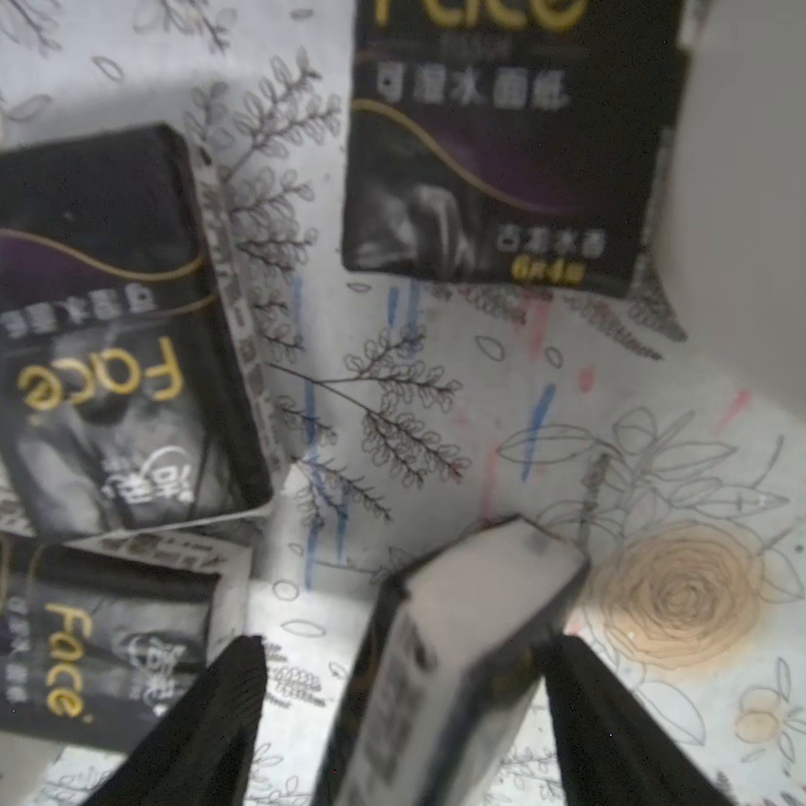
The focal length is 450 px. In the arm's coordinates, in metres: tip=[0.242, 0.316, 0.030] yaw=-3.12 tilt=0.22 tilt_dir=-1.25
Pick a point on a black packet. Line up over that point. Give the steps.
Black packet: pixel (516, 102)
Where the gripper would land: (408, 660)
Error right in the image ≈ 0.015 m
Error up in the image ≈ 0.094 m
Image right, in the arm's axes = (cos(yaw), sin(yaw)) = (cos(-3.12), sin(-3.12)) = (-1.000, -0.022)
Image up, in the arm's axes = (-sin(yaw), cos(yaw)) = (0.022, -1.000)
Move = error right × image right + error up × image up = 0.015 × (-1.000, -0.022) + 0.094 × (0.022, -1.000) = (-0.013, -0.094) m
Goal = tip + move = (0.242, 0.316) + (-0.013, -0.094) = (0.229, 0.222) m
Distance to move = √((-0.013)² + (-0.094)²) = 0.095 m
Lined up to begin with (within 0.02 m)? 0.095 ≥ 0.02, so no
